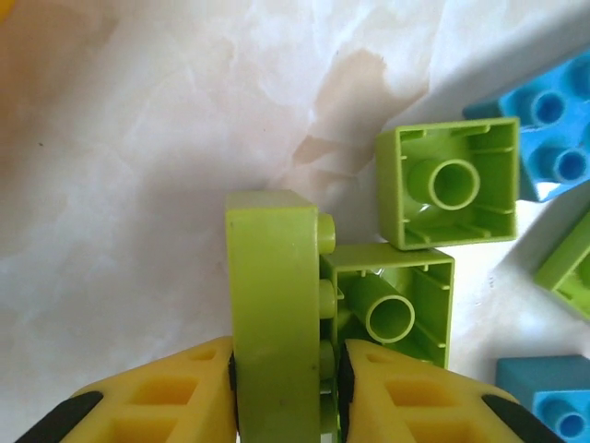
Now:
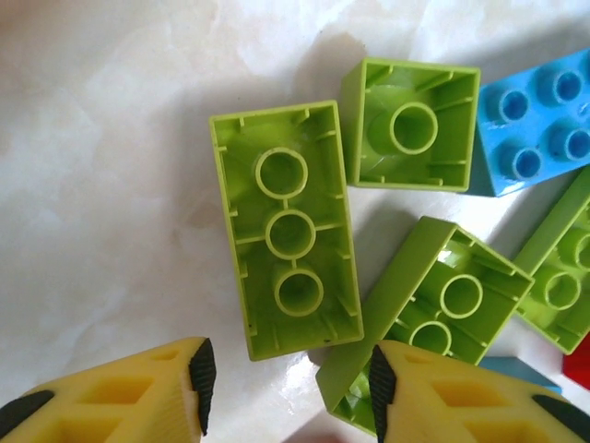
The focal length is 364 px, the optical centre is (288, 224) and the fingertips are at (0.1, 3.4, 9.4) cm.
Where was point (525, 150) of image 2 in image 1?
[567, 152]
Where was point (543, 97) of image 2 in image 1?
[582, 89]
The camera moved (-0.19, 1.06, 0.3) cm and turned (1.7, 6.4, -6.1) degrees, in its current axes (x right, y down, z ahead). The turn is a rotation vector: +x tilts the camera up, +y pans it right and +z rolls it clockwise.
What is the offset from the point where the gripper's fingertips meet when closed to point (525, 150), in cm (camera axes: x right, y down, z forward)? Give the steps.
In image 1: (567, 152)
Lens distortion: small
Corrected for the turn = (567, 152) rotated by (-1.7, -6.4, 6.1) degrees = (511, 194)
Shift in y = 194 - 150 = 44 px
Pixels from centre = 194 - 224 = -30 px
Depth = (focal length × move down - pixels from centre × move ahead) / shift = (364 × 1.06 - (-30) × 0.3) / 44 = (385.84 - (-9)) / 44 = 394.84 / 44 = 9.0 cm
Right of the camera = (x - centre x) × depth / focal length = (525 - 288) × 9.0 / 364 = 5.9 cm
Down from the camera = (y - centre y) × depth / focal length = (150 - 224) × 9.0 / 364 = -1.8 cm
Offset = (right, down, depth) - fingertips = (5.9, -1.8, 9.0) - (0.1, 3.4, 9.4) = (5.8, -5.2, -0.4) cm
Is that point where the fingertips would close? no
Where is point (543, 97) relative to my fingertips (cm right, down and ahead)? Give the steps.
In image 1: (582, 89)
Lens distortion: small
Corrected for the turn = (582, 89) rotated by (-1.7, -6.4, 6.1) degrees = (529, 138)
Shift in y = 138 - 97 = 41 px
Pixels from centre = 138 - 224 = -86 px
Depth = (focal length × move down - pixels from centre × move ahead) / shift = (364 × 1.06 - (-86) × 0.3) / 41 = (385.84 - (-25.8)) / 41 = 411.64 / 41 = 10.0 cm
Right of the camera = (x - centre x) × depth / focal length = (543 - 288) × 10.0 / 364 = 7.0 cm
Down from the camera = (y - centre y) × depth / focal length = (97 - 224) × 10.0 / 364 = -3.5 cm
Offset = (right, down, depth) - fingertips = (7.0, -3.5, 10.0) - (0.1, 3.4, 9.4) = (6.9, -6.9, 0.6) cm
Is that point where the fingertips would close? no
